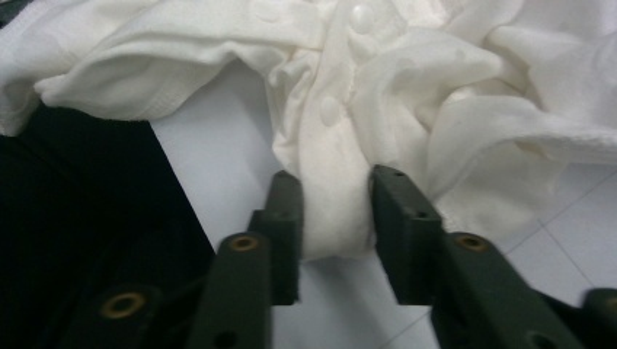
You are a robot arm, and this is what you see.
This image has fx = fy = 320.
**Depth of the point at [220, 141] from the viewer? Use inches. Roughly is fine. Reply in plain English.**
It's roughly 5 in from the lens.

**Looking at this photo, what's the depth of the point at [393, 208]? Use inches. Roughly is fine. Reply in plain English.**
I'd say 3 in.

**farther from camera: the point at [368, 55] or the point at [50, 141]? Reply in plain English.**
The point at [50, 141] is farther.

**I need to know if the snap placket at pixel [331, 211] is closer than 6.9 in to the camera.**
yes

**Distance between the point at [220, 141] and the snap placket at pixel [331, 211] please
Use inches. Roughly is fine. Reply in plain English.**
It comes to 2 in.

